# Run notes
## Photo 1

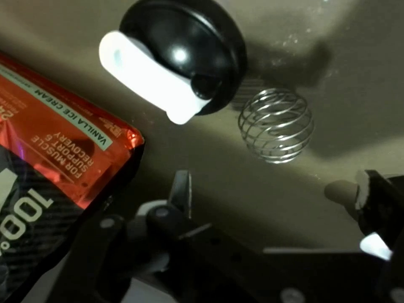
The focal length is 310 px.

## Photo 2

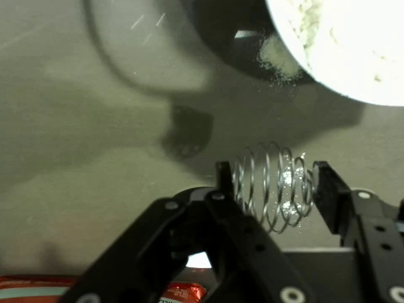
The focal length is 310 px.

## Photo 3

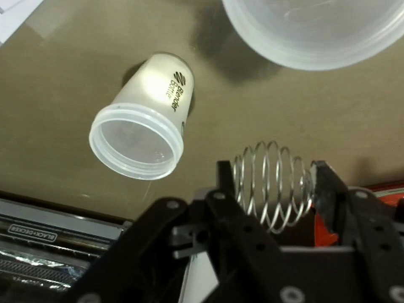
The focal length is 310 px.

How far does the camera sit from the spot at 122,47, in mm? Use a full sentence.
In this image, the depth of the spot at 122,47 is roughly 381 mm.
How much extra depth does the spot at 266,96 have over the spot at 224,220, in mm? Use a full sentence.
Relative to the camera, the spot at 266,96 is deeper than the spot at 224,220 by 289 mm.
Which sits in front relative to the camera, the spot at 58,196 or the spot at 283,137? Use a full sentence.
The nearer to the camera, of the spot at 58,196 and the spot at 283,137, is the spot at 283,137.
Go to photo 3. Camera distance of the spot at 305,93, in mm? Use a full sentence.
The spot at 305,93 sits 376 mm from the camera.
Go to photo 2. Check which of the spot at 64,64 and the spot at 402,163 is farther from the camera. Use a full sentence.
Of the spot at 64,64 and the spot at 402,163, the more distant from the viewpoint is the spot at 402,163.
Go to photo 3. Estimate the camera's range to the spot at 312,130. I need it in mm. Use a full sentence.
Seen from the camera, the spot at 312,130 lies at a depth of 416 mm.
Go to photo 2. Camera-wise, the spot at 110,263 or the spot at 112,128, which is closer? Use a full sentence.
Measured from the camera, the closer of the spot at 110,263 and the spot at 112,128 is the spot at 110,263.
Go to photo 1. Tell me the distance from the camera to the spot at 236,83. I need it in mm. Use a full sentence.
The z-distance from the camera to the spot at 236,83 is 226 mm.
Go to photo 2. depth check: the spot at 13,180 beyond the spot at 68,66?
Yes
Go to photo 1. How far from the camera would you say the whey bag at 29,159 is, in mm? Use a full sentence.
Along the camera's viewing axis, the whey bag at 29,159 is 267 mm out.
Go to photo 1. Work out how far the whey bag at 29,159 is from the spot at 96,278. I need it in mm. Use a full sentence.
The distance from the whey bag at 29,159 to the spot at 96,278 is 218 mm.
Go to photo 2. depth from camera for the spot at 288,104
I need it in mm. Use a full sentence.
The spot at 288,104 is at a depth of 249 mm.
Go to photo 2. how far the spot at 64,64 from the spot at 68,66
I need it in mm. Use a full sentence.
Measured in 3D, the distance from the spot at 64,64 to the spot at 68,66 is 3 mm.
